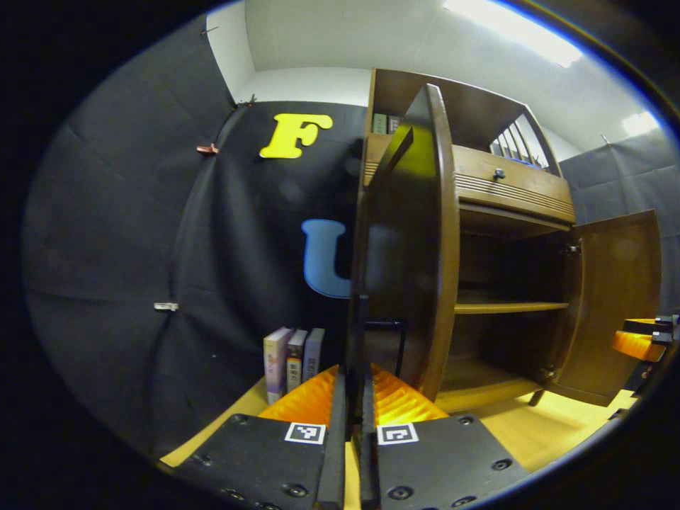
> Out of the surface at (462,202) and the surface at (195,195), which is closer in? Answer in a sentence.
The surface at (462,202) is nearer.
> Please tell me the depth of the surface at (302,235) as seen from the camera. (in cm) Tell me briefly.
Roughly 81.2 centimeters.
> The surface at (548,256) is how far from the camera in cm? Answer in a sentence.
It's roughly 44.5 centimeters from the lens.
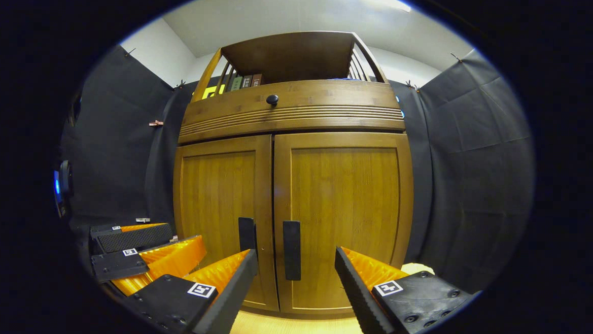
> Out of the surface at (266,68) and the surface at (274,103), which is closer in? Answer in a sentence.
The surface at (274,103) is nearer.
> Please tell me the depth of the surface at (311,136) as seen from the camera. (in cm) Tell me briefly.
Roughly 31.1 centimeters.
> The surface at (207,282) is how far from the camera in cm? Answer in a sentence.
It's roughly 6.8 centimeters from the lens.
